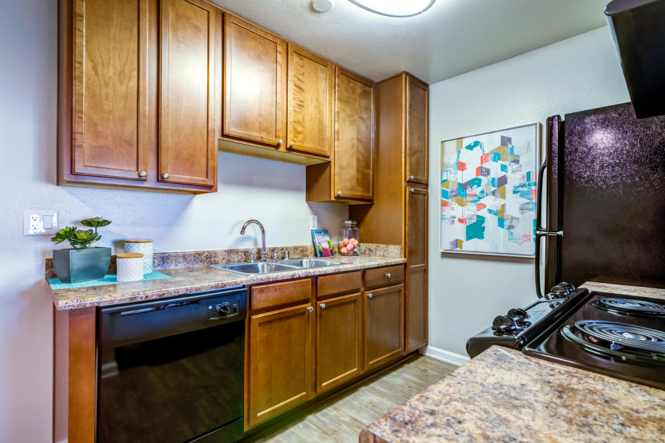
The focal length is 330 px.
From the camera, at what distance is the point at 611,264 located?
65.7 inches

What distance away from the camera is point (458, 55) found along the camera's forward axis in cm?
242

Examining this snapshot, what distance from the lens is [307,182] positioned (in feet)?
9.02

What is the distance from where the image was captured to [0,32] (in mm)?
1509

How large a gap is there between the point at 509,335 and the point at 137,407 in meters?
1.43

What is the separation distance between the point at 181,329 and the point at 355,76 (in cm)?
225

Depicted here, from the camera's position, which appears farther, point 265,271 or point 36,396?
point 265,271

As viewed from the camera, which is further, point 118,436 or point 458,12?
point 458,12

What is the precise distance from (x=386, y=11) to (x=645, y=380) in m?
1.92

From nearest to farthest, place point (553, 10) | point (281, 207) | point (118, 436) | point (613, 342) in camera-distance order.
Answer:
1. point (613, 342)
2. point (118, 436)
3. point (553, 10)
4. point (281, 207)

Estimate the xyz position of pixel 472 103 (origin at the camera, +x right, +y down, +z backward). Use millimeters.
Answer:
(1133, -953, -2670)

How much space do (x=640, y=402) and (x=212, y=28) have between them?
2.22 m

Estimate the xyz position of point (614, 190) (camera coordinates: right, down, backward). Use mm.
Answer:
(1436, -159, -1678)

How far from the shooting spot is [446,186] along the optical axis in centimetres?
278

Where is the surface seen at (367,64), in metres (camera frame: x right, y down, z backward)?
(0.27, -1.22, -2.55)

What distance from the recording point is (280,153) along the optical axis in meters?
2.24

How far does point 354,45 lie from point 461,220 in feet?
5.14

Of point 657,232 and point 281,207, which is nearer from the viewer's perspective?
point 657,232

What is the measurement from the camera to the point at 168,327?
55.2 inches

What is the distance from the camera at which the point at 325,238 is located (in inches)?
110

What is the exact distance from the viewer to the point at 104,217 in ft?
5.75

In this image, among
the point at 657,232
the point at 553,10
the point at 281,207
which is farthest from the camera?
the point at 281,207

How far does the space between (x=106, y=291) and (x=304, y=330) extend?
1.04m
